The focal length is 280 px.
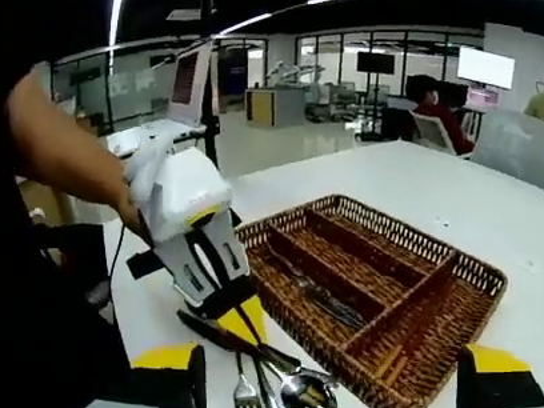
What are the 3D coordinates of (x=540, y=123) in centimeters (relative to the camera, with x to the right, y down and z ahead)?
(106.6, -37.3, 72.2)

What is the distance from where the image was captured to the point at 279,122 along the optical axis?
201.19 inches

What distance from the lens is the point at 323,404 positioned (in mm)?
204

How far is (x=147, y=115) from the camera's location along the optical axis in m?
5.869

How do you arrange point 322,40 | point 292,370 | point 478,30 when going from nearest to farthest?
point 292,370
point 478,30
point 322,40

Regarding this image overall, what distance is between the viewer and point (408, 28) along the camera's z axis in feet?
14.925

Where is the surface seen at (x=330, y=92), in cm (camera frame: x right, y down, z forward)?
(110.9, -231.0, 539.5)

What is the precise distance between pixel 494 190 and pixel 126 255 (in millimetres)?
1000

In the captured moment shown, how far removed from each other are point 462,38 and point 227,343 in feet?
19.985

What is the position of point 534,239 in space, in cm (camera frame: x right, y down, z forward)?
(60.7, 7.3, 44.4)

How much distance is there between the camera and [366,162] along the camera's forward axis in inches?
35.29

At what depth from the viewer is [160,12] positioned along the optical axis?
4.412m

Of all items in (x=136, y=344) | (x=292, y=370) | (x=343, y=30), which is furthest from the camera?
(x=343, y=30)

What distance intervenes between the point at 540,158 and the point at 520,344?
38.23 inches

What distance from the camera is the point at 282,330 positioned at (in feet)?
1.039

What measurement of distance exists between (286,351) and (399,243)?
0.902ft

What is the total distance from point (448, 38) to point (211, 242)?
608.7cm

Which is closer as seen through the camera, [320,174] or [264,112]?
[320,174]

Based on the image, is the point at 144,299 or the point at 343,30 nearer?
the point at 144,299

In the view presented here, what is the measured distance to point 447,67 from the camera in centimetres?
423.7

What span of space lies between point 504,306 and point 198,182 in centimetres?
43.6

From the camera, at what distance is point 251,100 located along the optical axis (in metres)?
5.442

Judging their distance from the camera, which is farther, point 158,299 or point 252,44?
point 252,44
